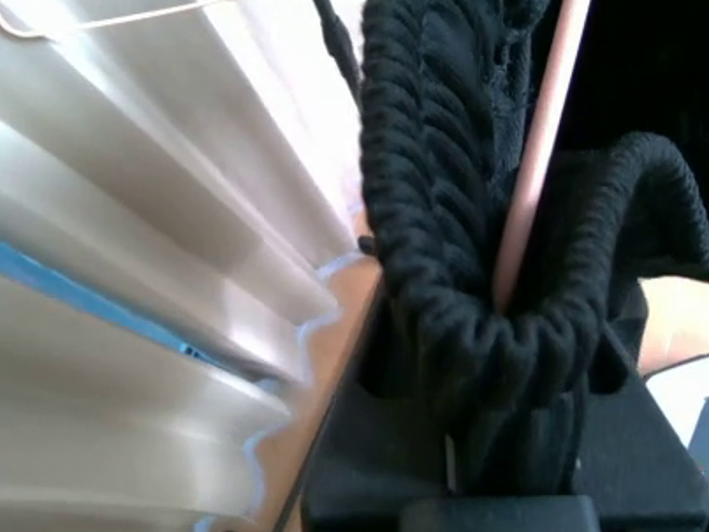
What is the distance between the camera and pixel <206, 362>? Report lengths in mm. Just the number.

1092

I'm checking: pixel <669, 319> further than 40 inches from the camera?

Yes

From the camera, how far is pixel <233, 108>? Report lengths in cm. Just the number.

91.2

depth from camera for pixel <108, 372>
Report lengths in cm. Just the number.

88.2

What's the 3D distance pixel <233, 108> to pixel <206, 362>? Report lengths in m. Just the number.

0.462

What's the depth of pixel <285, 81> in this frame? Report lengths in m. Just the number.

1.010

